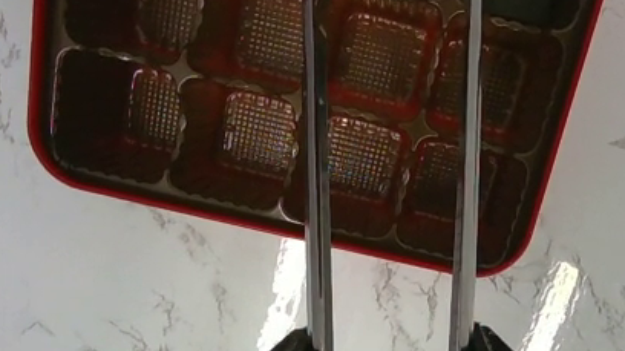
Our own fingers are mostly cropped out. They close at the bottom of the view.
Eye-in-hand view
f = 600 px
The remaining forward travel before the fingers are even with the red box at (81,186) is 77 millimetres.
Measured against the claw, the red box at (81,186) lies left.
